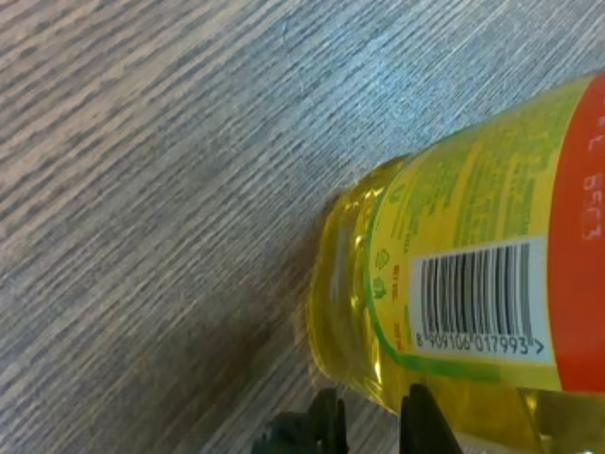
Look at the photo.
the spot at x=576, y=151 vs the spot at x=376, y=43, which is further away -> the spot at x=376, y=43
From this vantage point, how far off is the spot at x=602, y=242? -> 2.3 inches
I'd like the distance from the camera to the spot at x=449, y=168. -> 3.5 inches
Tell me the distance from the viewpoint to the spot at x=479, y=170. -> 3.2 inches
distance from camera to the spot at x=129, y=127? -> 5.0 inches
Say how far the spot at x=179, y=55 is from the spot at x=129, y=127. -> 0.8 inches
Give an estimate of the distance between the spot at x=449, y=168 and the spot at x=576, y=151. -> 1.0 inches
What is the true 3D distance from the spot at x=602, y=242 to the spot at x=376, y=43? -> 4.3 inches
